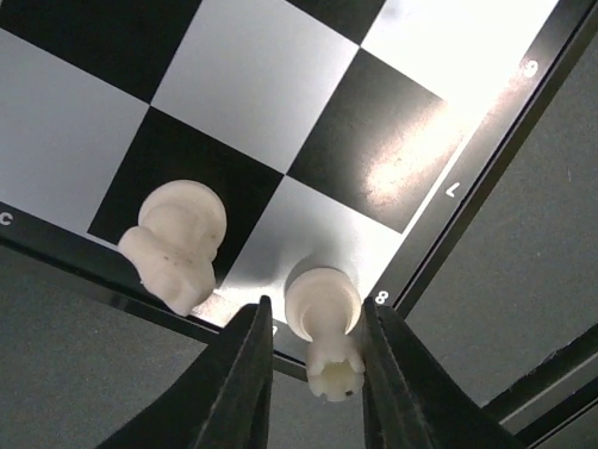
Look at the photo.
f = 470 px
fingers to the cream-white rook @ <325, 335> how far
3 mm

